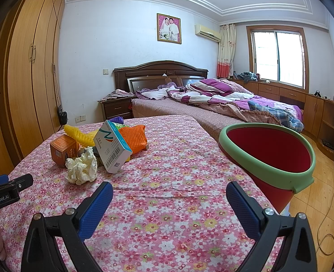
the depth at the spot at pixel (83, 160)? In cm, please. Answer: 17.8 cm
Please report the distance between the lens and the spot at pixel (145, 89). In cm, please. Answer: 213.1 cm
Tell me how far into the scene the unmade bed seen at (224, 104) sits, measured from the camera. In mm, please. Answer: 915 mm
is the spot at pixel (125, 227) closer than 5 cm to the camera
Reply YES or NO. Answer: NO
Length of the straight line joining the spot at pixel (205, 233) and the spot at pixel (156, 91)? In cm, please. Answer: 211.8 cm
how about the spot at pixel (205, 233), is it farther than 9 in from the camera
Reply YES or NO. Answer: NO
